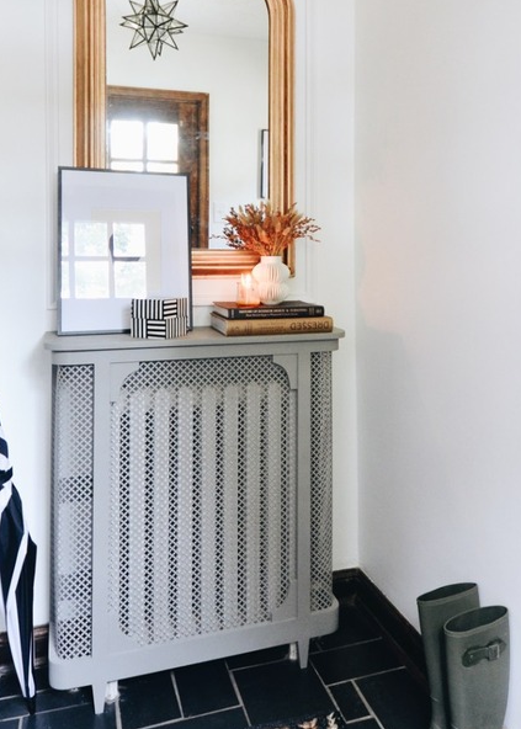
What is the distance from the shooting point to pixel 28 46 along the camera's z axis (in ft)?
6.94

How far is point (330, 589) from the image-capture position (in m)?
2.25

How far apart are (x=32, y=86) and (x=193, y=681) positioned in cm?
187

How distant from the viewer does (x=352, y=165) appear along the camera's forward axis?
8.10ft

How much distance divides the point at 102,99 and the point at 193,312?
0.75 meters

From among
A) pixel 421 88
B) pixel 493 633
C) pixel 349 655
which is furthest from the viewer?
pixel 349 655

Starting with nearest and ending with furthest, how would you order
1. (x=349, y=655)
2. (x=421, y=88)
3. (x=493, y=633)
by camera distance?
(x=493, y=633) < (x=421, y=88) < (x=349, y=655)

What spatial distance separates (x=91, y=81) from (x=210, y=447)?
3.97 feet

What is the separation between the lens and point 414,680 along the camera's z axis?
212cm

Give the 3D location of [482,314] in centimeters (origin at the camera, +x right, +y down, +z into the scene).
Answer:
(57, -13, 171)

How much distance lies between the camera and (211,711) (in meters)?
2.05

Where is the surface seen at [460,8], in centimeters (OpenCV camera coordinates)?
(54, -96, 170)

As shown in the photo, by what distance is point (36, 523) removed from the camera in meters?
2.33

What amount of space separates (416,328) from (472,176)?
522mm

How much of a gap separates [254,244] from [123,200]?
436 mm

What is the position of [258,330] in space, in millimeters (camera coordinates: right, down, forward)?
(-2, -108, 2083)

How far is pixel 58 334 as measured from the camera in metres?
2.12

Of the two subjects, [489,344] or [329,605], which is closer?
[489,344]

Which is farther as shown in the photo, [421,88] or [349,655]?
[349,655]

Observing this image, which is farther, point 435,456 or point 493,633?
point 435,456

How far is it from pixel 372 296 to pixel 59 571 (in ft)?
4.17

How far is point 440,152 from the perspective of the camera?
186cm

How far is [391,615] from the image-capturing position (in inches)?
91.7
